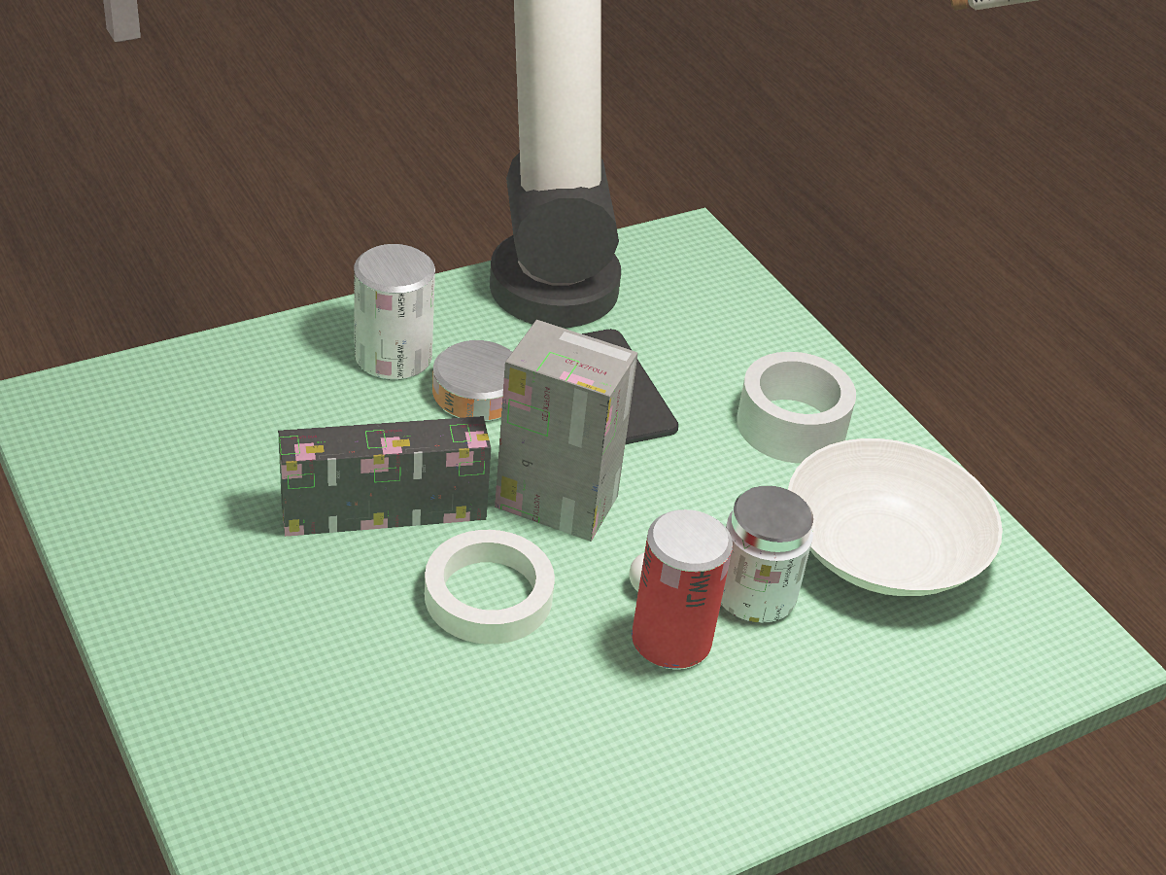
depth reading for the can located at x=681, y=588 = 4.1 feet
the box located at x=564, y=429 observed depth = 4.5 feet
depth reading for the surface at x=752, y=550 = 4.3 feet
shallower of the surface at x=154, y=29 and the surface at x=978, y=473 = the surface at x=978, y=473
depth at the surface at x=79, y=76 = 10.5 feet
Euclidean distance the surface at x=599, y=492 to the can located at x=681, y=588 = 0.5 feet
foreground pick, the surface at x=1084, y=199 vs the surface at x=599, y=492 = the surface at x=599, y=492
